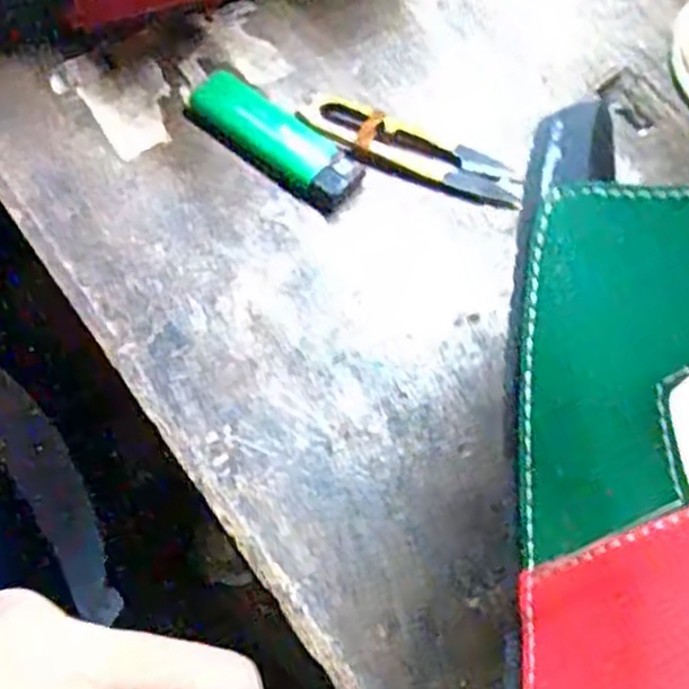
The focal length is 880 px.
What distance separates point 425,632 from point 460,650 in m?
0.013

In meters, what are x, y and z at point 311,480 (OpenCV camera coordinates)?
(-0.012, 0.049, 0.315)

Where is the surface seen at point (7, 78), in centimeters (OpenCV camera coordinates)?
(-15.0, -11.8, 39.5)

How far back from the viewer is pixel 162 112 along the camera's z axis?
386mm

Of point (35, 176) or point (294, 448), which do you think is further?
point (35, 176)

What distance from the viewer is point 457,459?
322 mm

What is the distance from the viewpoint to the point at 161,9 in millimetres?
396

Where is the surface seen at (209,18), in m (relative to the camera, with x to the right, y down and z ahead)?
(-0.062, -0.150, 0.410)

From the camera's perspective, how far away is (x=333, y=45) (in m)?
0.405

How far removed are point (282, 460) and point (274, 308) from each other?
0.206 feet

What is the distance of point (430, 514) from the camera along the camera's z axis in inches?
12.36

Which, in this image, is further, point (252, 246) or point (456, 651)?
point (252, 246)

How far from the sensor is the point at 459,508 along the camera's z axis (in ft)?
1.031

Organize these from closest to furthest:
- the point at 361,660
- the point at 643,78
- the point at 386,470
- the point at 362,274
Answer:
the point at 361,660
the point at 386,470
the point at 362,274
the point at 643,78

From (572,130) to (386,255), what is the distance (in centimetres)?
12.0

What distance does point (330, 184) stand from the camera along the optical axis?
360mm

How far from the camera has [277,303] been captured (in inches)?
13.70

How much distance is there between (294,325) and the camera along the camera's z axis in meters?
0.344

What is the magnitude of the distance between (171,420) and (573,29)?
0.852ft

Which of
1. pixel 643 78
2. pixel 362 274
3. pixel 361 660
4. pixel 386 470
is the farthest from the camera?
pixel 643 78

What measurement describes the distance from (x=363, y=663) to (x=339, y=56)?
260mm

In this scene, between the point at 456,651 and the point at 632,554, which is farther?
the point at 456,651

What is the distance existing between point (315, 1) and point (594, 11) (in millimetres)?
132
